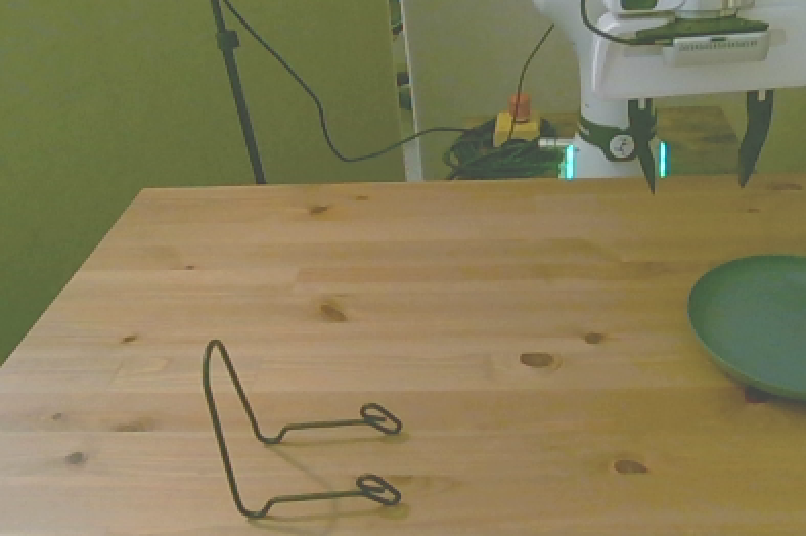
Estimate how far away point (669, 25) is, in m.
0.685
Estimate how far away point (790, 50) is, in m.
0.695
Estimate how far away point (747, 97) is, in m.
0.724
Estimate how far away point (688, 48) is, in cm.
70.0
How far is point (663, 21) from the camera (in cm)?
67.7
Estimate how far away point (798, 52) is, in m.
0.696
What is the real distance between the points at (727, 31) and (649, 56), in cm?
6.9
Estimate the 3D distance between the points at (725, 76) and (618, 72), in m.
0.094
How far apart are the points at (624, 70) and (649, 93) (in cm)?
3.1
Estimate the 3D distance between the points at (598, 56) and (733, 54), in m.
0.118
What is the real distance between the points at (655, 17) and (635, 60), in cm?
4.2
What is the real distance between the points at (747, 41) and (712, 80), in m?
0.043
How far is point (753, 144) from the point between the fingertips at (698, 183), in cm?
6.3
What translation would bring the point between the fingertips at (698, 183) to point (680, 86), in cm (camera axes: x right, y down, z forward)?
-3.2, -8.1, -6.1
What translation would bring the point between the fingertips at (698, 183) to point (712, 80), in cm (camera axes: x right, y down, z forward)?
-0.3, -8.6, -6.5
